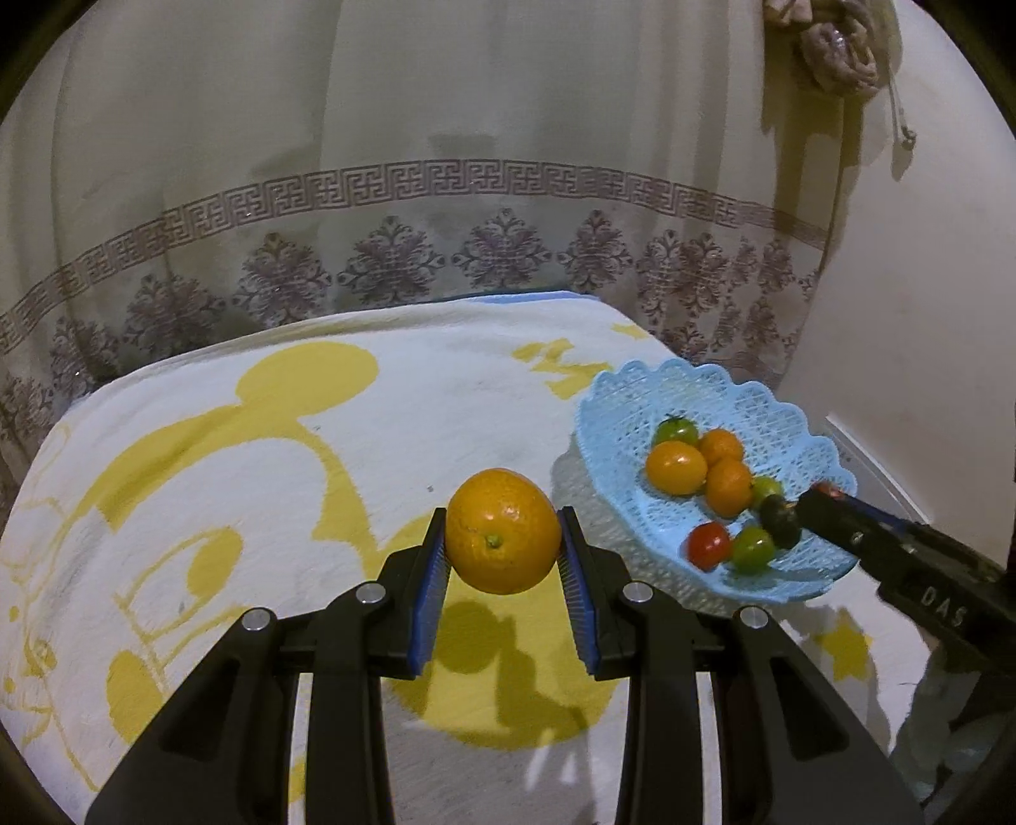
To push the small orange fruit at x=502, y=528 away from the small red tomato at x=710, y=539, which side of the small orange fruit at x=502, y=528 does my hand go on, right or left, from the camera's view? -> right
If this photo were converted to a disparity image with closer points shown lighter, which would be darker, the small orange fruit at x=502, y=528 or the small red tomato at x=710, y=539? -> the small red tomato
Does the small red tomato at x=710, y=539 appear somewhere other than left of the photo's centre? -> yes
